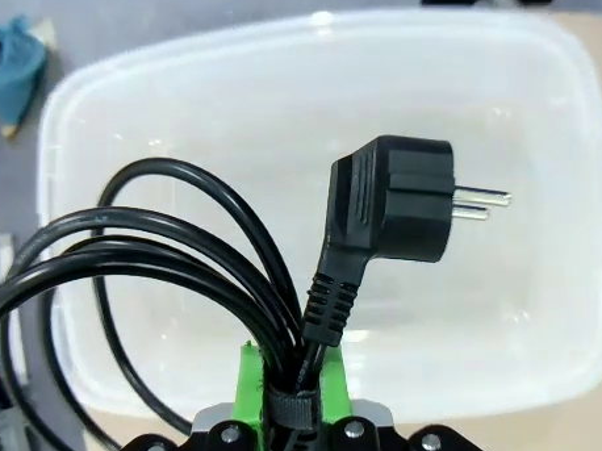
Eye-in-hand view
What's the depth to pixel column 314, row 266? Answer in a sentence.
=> Pixel column 314, row 266 is at a depth of 34.8 cm.
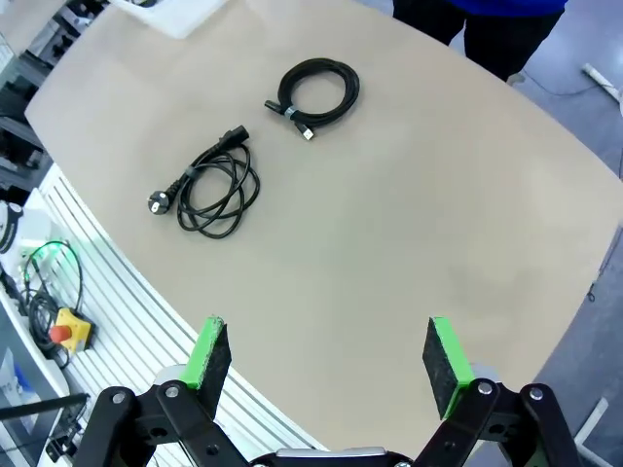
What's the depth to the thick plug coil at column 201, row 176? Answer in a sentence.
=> The thick plug coil at column 201, row 176 is at a depth of 52.7 cm.
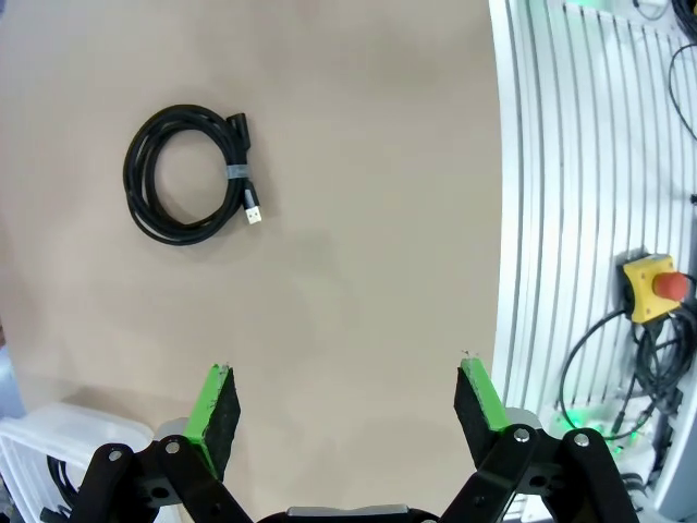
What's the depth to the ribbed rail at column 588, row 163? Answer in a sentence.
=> The ribbed rail at column 588, row 163 is at a depth of 44.7 cm.
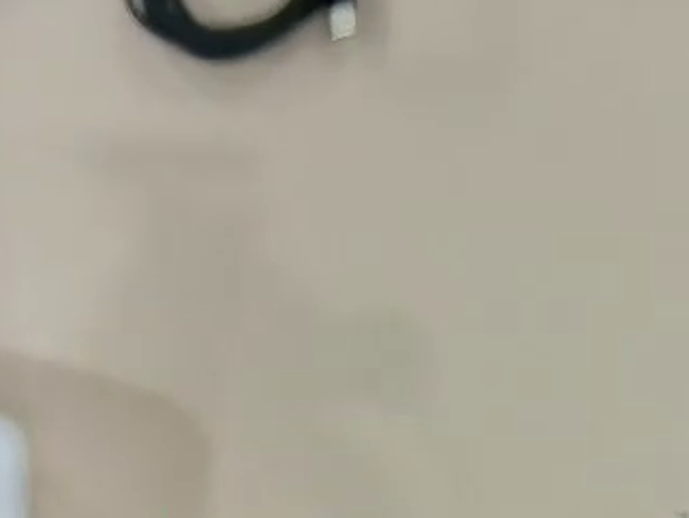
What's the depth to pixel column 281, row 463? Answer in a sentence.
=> Pixel column 281, row 463 is at a depth of 37.4 cm.
